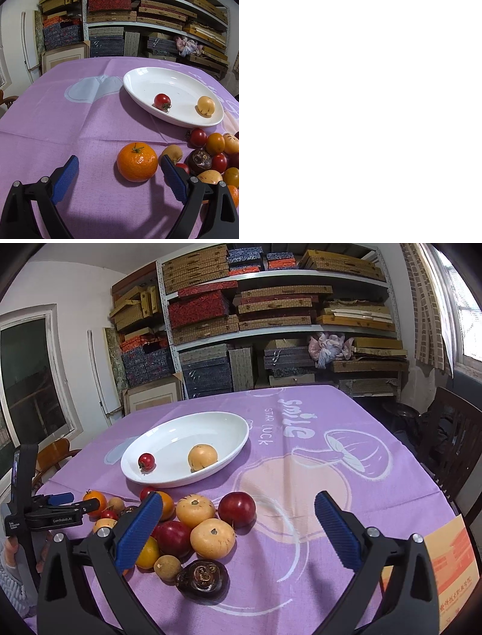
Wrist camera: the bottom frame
How wide does the red plum at pixel 236,508 measure?
A) 4.0 centimetres
B) 5.9 centimetres
C) 2.8 centimetres
Answer:
A
How far off is the mandarin at pixel 101,495 from whoever took this picture?
A) 23.1 centimetres
B) 33.8 centimetres
C) 72.2 centimetres
D) 49.4 centimetres
Answer:
A
Between the dark wrinkled fruit at pixel 203,576 and the cherry tomato at pixel 147,461, which is further from where the shot was taken?
A) the cherry tomato
B) the dark wrinkled fruit
Answer:
A
Where along the depth axis is the red plum at pixel 236,508, counting from the camera?
A) 5.4 centimetres
B) 9.9 centimetres
C) 17.9 centimetres
D) 3.0 centimetres
Answer:
C
